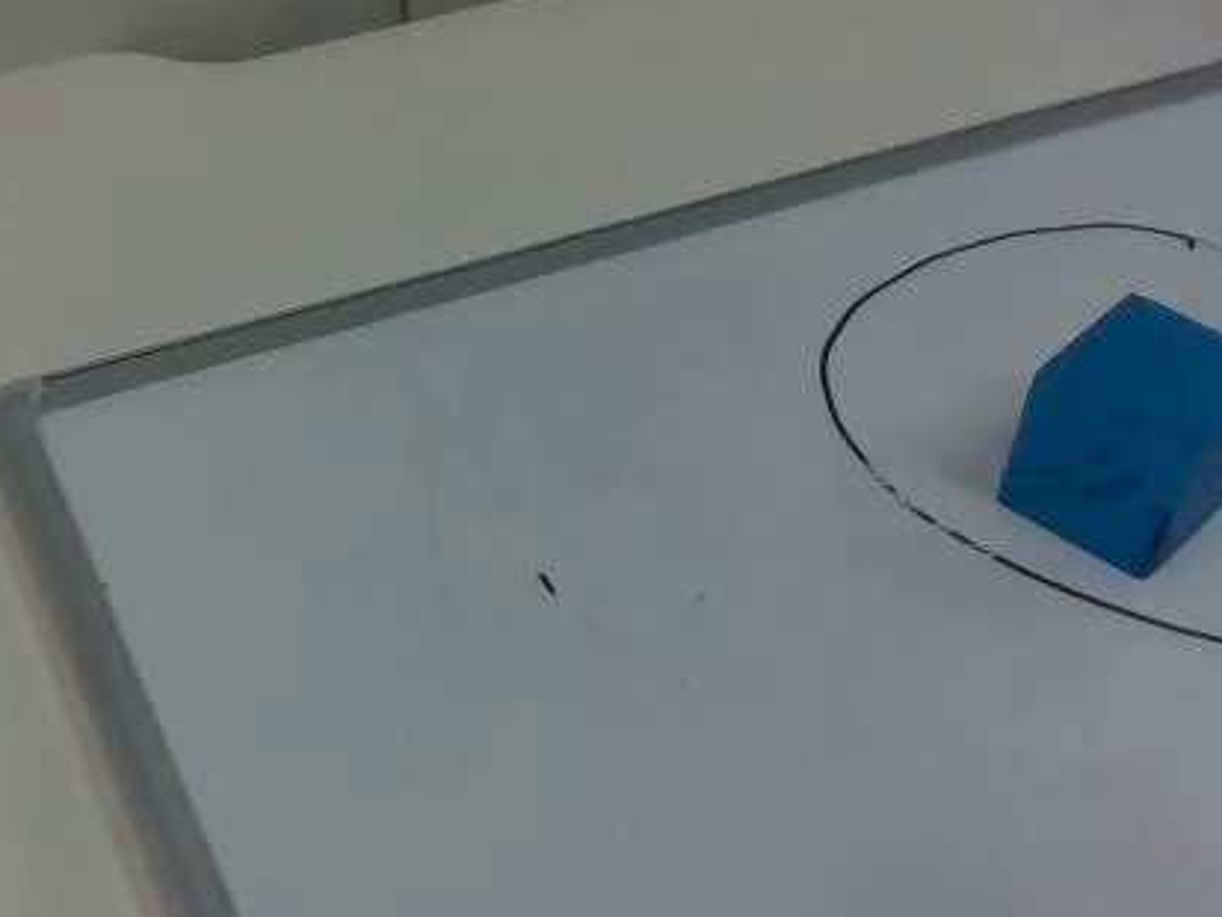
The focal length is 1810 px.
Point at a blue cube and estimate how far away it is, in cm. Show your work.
Position in the image: (1140, 424)
Opposite edges: (1077, 546), (1190, 322)
Size in pixels = √((1190 - 1077)² + (546 - 322)²) = 251 px
True size ≈ 6.8 cm
Distance from the camera = focal length × true size / size in pixels = 1810 × 6.8 / 251 = 49.0 cm
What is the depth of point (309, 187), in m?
0.669
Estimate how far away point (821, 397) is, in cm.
57.9
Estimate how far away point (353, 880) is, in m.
0.460
